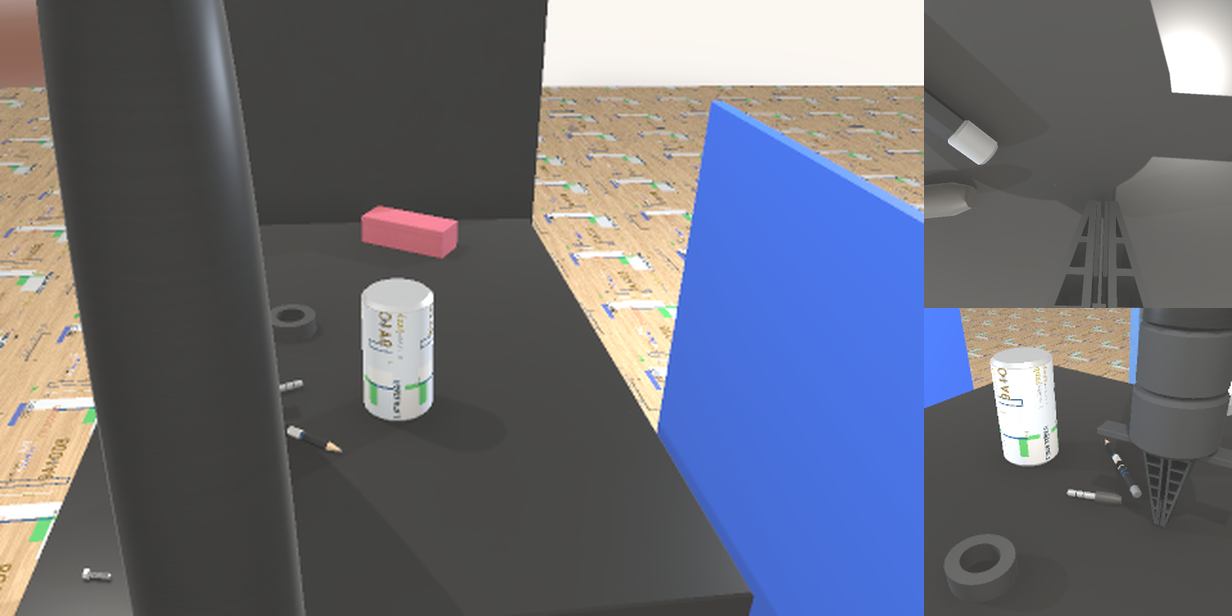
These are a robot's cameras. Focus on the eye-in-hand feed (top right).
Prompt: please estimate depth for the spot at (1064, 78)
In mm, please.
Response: Close to 87mm.

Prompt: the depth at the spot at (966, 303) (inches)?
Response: 7.0in or so.

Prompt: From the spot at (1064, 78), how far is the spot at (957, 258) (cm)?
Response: The distance is about 10.6cm.

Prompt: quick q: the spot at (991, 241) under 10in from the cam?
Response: yes

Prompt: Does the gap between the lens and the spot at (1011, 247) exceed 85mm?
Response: yes

